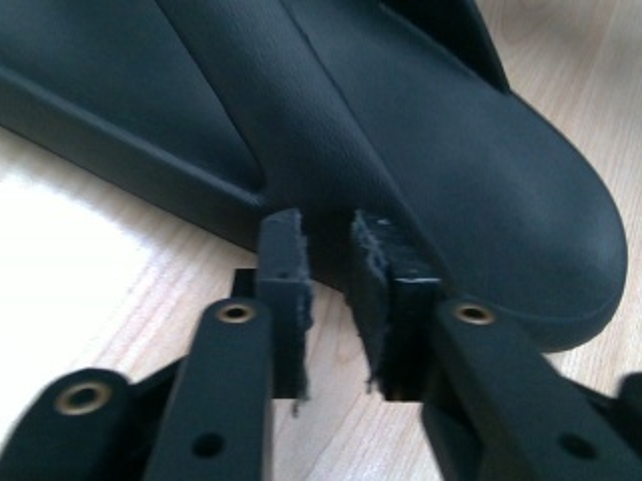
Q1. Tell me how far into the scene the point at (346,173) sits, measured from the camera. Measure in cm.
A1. about 8.9 centimetres

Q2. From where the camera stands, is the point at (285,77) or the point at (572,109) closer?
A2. the point at (285,77)

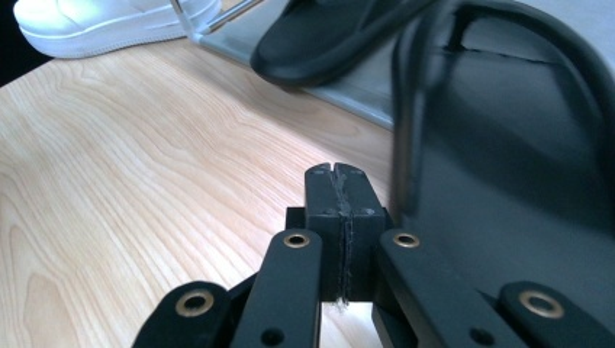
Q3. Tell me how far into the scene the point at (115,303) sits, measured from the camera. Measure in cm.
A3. about 18.5 centimetres

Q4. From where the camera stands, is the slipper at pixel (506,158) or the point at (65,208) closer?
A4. the slipper at pixel (506,158)

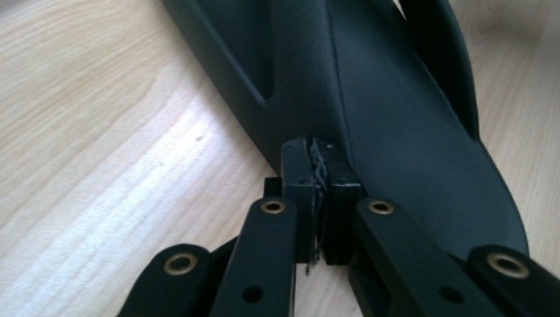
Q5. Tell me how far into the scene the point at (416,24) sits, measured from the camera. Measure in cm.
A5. about 17.1 centimetres

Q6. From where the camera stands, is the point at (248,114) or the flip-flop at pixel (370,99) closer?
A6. the point at (248,114)

